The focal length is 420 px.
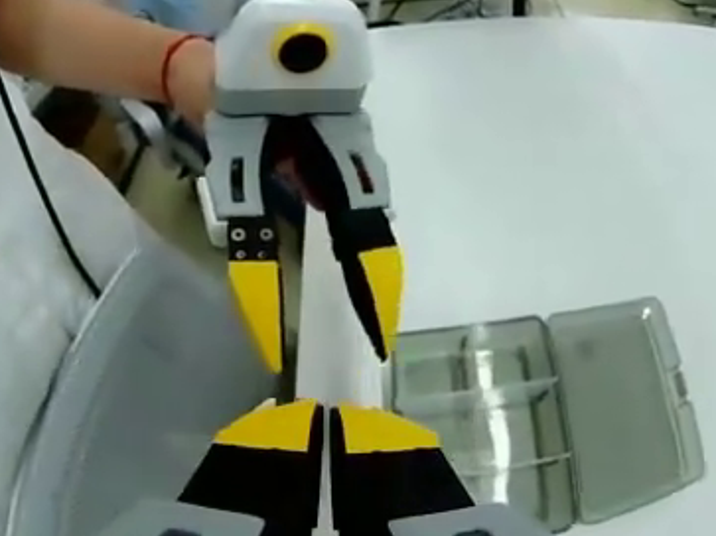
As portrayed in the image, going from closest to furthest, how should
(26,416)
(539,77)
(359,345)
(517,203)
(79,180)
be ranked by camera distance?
(26,416)
(79,180)
(359,345)
(517,203)
(539,77)

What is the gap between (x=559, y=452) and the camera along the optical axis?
24.3 centimetres

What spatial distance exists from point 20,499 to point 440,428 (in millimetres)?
284

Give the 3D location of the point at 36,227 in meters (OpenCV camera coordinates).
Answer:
(-0.181, -0.017, 0.184)

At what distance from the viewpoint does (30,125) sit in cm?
19.1

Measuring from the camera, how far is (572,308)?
0.331 m

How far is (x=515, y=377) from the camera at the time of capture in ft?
1.004

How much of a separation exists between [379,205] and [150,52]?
0.191 metres

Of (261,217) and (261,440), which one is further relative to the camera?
(261,217)

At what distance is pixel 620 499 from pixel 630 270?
214 millimetres

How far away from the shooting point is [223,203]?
177 mm

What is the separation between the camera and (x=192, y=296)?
0.275 m

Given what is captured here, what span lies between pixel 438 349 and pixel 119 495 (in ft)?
0.825

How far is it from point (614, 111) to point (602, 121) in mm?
37

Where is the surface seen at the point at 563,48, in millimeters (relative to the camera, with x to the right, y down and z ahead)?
(355, -355, 570)

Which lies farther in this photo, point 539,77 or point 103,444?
point 539,77

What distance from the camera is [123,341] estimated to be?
0.229 m

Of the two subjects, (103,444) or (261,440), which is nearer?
(261,440)

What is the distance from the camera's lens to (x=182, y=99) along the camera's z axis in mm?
227

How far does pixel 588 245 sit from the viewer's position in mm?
363

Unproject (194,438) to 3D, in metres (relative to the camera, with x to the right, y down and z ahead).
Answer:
(-0.112, 0.124, 0.263)

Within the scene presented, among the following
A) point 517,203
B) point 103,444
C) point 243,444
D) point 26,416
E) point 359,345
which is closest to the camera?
point 243,444

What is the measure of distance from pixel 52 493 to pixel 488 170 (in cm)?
48.0
